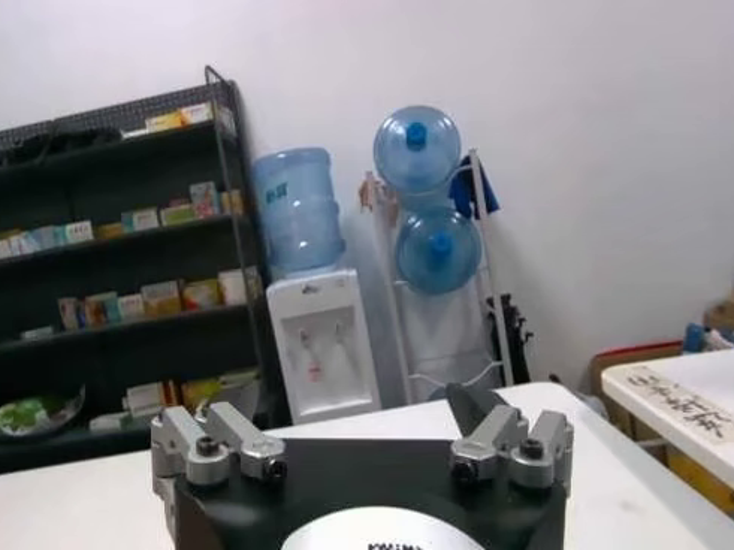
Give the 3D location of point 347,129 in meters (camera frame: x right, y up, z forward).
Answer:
(-0.078, 0.563, 1.896)

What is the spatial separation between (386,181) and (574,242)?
849 millimetres

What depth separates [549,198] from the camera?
192.8 centimetres

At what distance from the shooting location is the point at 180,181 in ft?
6.182

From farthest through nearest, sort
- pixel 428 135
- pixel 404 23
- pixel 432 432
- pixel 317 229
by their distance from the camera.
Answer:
pixel 404 23
pixel 317 229
pixel 428 135
pixel 432 432

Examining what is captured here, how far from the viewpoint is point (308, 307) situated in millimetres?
1552

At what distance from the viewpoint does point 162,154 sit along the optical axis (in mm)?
1839

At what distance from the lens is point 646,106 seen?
1.893 metres

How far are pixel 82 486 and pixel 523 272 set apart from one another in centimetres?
171.0

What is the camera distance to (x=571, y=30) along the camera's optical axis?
1.861 meters

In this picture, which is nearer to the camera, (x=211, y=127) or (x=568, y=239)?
(x=211, y=127)

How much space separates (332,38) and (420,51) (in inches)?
13.33

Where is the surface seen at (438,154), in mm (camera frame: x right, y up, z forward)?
(211, 358, 1481)

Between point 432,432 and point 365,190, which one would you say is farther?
point 365,190

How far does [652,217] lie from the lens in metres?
1.937

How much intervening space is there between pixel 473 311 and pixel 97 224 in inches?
60.74

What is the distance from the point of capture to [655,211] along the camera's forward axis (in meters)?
1.935

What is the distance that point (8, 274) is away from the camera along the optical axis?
1.907 meters

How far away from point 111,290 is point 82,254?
0.185 meters

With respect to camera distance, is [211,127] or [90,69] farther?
[90,69]

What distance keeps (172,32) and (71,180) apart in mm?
708

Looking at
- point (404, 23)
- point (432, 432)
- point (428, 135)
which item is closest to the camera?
point (432, 432)

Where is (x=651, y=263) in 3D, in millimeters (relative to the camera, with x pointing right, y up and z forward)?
(1086, 43, 1956)
